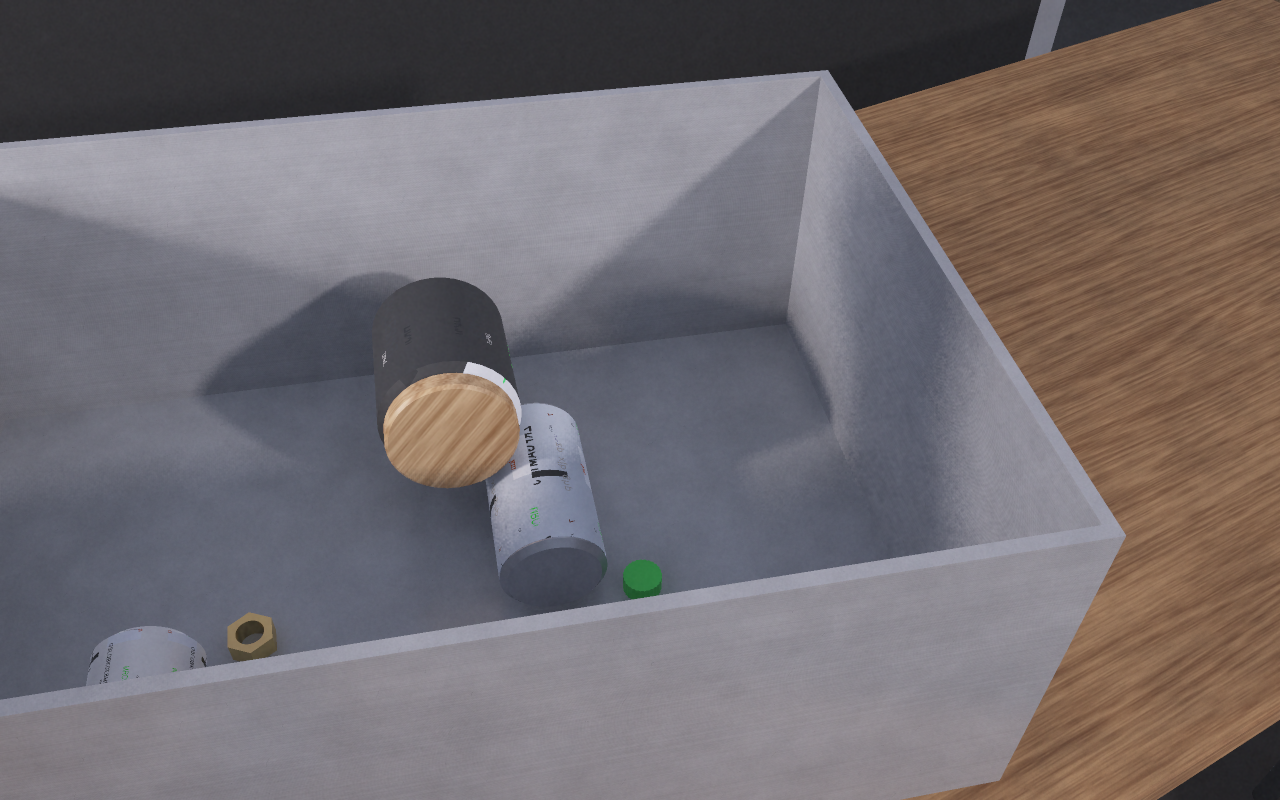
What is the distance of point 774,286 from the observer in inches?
34.02

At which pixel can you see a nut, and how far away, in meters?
(250, 628), 0.678 meters

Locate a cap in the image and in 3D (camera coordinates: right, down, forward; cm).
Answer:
(642, 579), at (0.2, 11.2, 70.1)

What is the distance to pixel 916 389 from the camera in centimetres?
65.2

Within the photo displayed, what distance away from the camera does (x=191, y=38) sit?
1080 mm

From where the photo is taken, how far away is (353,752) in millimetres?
469

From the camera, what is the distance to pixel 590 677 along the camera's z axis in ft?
1.524

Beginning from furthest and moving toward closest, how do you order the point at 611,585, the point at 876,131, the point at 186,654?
the point at 876,131
the point at 611,585
the point at 186,654

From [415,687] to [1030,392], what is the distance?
311mm

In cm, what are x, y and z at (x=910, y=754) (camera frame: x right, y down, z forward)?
(14.0, 18.3, 57.9)

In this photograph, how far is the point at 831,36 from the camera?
1490mm

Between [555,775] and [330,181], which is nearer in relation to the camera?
[555,775]

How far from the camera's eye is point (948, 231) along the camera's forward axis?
0.991 meters

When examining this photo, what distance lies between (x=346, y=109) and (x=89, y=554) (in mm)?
639

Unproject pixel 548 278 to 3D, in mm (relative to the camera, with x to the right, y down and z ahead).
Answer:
(-67, -88, 815)

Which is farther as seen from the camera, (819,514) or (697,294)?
(697,294)

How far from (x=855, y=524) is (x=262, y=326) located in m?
0.436

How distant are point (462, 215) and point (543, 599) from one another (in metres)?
0.266

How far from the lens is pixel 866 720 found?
54.2cm
